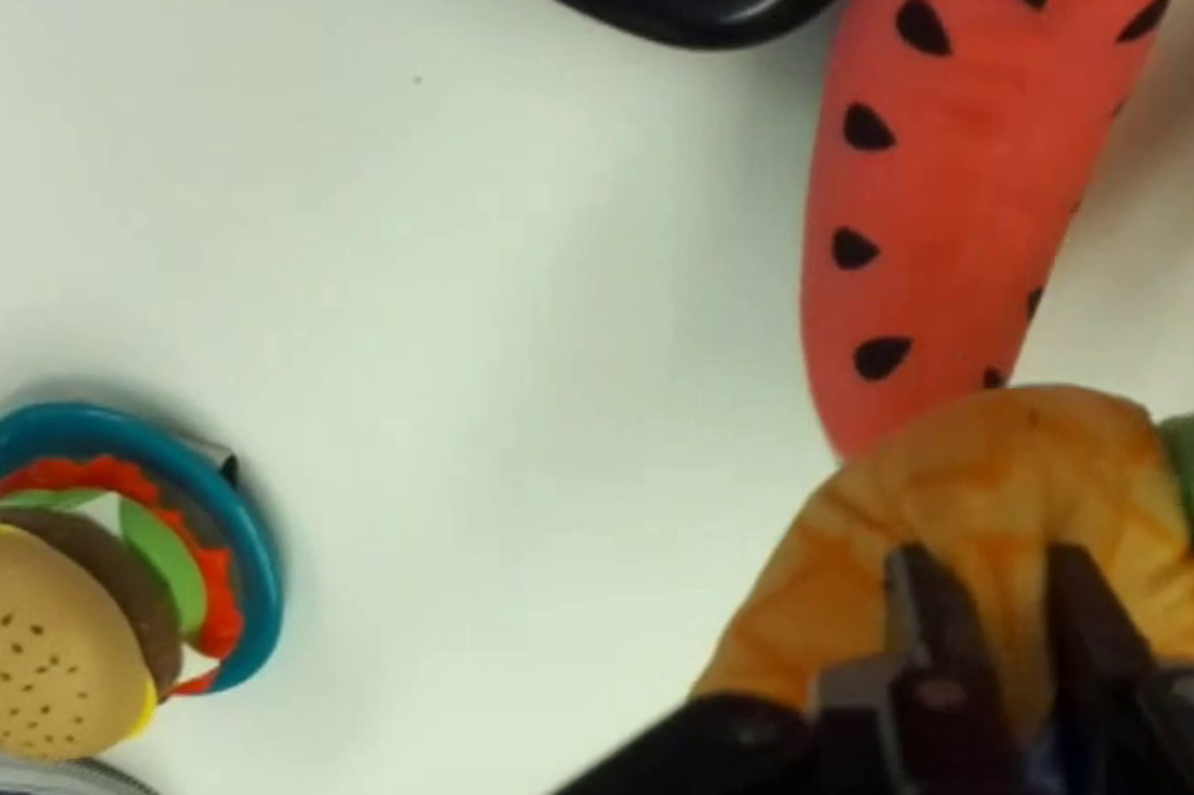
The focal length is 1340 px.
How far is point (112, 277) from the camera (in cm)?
34.5
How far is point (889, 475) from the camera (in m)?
0.168
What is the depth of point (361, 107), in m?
0.308
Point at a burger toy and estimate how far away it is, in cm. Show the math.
Location: (94, 605)
Edge pixels: (25, 756), (177, 437)
Size in the image = √((177 - 25)² + (756 - 437)²) = 353 px
Real size ≈ 9.4 cm
Distance from the camera = focal length × real size / size in the image = 1340 × 9.4 / 353 = 35.7 cm
